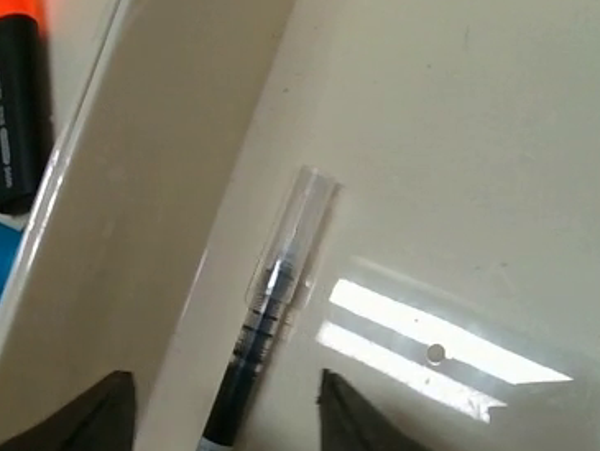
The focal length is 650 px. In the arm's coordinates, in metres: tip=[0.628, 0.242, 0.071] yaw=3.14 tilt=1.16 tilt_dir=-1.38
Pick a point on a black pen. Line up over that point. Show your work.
Black pen: at (278, 283)
Going straight down, the gripper lands at: (291, 406)
Error right in the picture ≈ -0.001 m
Error up in the picture ≈ 0.035 m
Picture right, in the arm's axes = (cos(yaw), sin(yaw)) = (cos(3.14), sin(3.14)) = (-1.000, 0.002)
Picture up, in the arm's axes = (-sin(yaw), cos(yaw)) = (-0.002, -1.000)
Move = error right × picture right + error up × picture up = -0.001 × (-1.000, 0.002) + 0.035 × (-0.002, -1.000) = (0.001, -0.035) m
New position = tip + move = (0.628, 0.242) + (0.001, -0.035) = (0.629, 0.207) m
Length of the move = √(0.001² + (-0.035)²) = 0.035 m
Already lined up (within 0.02 m)? 0.035 ≥ 0.02, so no
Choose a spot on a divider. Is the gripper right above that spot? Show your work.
Divider: at (81, 227)
Going straight down, the gripper lands at: (291, 406)
Error right in the picture ≈ -0.031 m
Error up in the picture ≈ 0.038 m
Picture right, in the arm's axes = (cos(yaw), sin(yaw)) = (cos(3.14), sin(3.14)) = (-1.000, 0.002)
Picture up, in the arm's axes = (-sin(yaw), cos(yaw)) = (-0.002, -1.000)
Move = error right × picture right + error up × picture up = -0.031 × (-1.000, 0.002) + 0.038 × (-0.002, -1.000) = (0.031, -0.038) m
New position = tip + move = (0.628, 0.242) + (0.031, -0.038) = (0.659, 0.204) m
Length of the move = √(0.031² + (-0.038)²) = 0.049 m
Lined up (within 0.02 m)? 0.049 ≥ 0.02, so no
